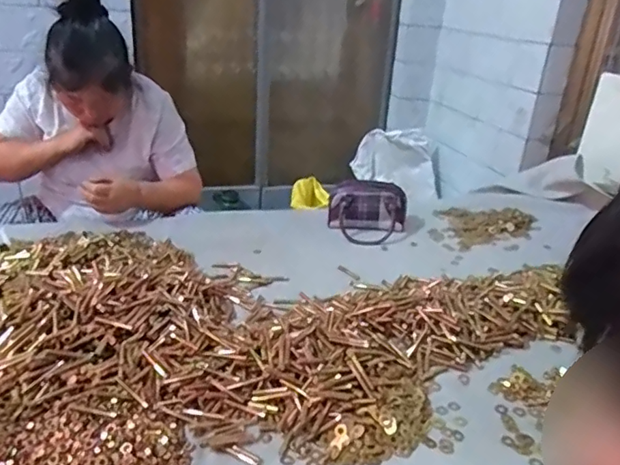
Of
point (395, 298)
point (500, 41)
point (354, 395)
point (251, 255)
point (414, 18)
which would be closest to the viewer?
point (354, 395)

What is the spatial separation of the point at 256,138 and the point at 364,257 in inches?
41.20

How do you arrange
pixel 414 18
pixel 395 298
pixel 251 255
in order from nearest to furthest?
pixel 395 298
pixel 251 255
pixel 414 18

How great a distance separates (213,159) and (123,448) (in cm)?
156.0

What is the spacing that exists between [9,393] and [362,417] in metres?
0.429

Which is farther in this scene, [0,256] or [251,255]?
[251,255]

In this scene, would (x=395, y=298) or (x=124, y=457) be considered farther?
(x=395, y=298)

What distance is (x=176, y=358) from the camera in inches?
29.14

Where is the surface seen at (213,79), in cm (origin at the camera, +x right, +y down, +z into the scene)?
(-36.2, -57.7, 201.9)

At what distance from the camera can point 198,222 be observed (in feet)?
3.914

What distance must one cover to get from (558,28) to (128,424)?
57.83 inches

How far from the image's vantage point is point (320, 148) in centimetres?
223.4

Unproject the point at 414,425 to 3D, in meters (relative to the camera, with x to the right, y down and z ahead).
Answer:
(0.132, 0.244, 0.679)

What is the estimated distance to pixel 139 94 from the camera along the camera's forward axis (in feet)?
4.225

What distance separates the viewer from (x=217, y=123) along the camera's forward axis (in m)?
2.029

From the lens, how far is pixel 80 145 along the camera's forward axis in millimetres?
1307

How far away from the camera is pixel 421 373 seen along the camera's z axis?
782mm

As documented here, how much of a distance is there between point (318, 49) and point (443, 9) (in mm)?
471

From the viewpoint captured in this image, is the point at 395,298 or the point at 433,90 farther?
the point at 433,90

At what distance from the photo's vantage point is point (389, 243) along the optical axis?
1.164m

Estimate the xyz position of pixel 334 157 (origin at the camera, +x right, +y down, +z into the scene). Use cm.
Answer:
(10.3, -31.4, 225.7)

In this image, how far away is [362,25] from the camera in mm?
2004

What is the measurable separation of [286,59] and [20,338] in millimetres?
1548
